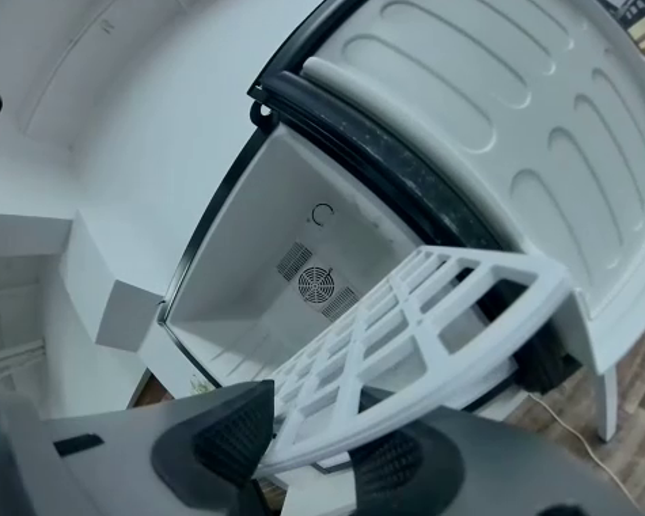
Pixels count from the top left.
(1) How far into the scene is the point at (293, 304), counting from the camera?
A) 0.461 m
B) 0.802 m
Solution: A
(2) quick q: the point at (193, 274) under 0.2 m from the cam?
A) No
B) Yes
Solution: A
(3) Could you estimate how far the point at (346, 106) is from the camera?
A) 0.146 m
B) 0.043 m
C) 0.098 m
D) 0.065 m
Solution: A
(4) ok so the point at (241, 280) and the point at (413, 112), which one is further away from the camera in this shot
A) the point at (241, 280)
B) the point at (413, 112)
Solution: A
